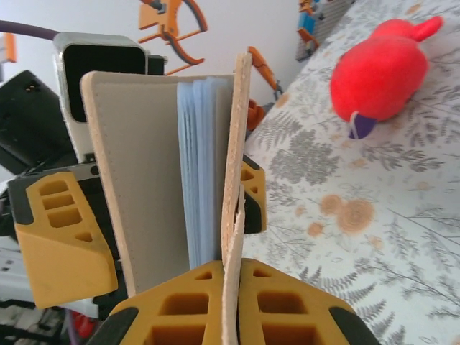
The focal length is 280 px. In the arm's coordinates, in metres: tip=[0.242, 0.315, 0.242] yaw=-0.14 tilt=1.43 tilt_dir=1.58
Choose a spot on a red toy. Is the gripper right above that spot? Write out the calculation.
Red toy: at (381, 72)
Spot straight below the gripper: (232, 275)
Offset right in the image ≈ 0.099 m
Offset up in the image ≈ 0.258 m
Image right, in the arm's axes = (cos(yaw), sin(yaw)) = (cos(-0.14), sin(-0.14)) = (0.990, -0.140)
Image up, in the arm's axes = (-sin(yaw), cos(yaw)) = (0.140, 0.990)
Move = offset right * image right + offset up * image up = 0.099 * (0.990, -0.140) + 0.258 * (0.140, 0.990) = (0.134, 0.242) m
New position = tip + move = (0.242, 0.315) + (0.134, 0.242) = (0.376, 0.557) m
Length of the move = sqrt(0.134^2 + 0.242^2) = 0.277 m
Lined up (within 0.02 m)? 0.277 >= 0.02, so no
